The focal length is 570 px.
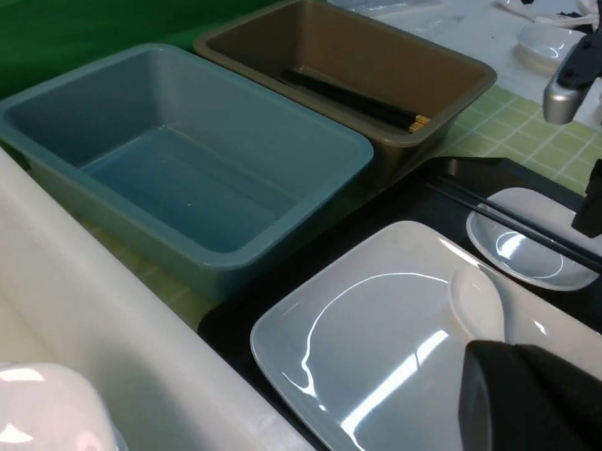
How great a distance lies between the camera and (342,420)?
0.42 metres

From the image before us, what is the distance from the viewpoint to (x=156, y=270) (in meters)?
0.51

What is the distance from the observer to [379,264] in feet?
1.73

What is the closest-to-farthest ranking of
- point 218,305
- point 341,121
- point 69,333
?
point 69,333 → point 218,305 → point 341,121

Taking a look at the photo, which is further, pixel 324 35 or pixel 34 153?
pixel 324 35

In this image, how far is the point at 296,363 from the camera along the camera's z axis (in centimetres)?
44.7

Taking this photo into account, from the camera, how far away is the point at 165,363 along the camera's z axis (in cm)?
28.7

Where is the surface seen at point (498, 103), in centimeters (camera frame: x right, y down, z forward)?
(27.4, -17.0, 79.5)

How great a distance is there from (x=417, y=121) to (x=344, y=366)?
0.38 m

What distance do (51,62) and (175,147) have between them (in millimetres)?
151

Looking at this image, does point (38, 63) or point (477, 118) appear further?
point (477, 118)

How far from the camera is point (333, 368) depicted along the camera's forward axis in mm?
449

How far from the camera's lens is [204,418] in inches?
11.01

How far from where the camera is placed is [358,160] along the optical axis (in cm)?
51.5

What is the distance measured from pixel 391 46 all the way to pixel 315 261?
356mm

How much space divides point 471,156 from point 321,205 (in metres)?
0.30

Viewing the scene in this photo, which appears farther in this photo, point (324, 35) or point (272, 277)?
point (324, 35)

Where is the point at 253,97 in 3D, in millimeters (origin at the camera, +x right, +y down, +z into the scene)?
(-49, -134, 591)

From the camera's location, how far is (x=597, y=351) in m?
0.47

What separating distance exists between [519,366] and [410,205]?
1.691ft

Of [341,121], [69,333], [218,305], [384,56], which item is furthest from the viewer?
[384,56]

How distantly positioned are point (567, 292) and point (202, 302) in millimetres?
336

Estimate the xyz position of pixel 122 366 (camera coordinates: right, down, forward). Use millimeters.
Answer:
(-104, 82, 330)
